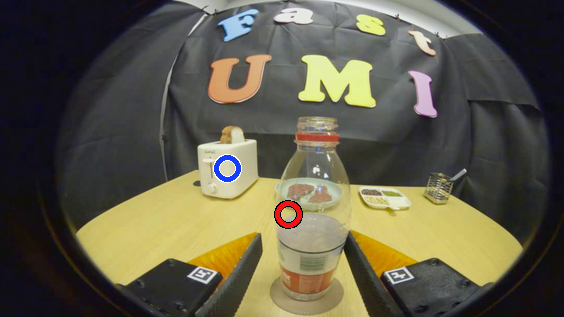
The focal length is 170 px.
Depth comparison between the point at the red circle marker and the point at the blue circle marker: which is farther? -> The point at the blue circle marker
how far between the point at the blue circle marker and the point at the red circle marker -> Approximately 36 cm
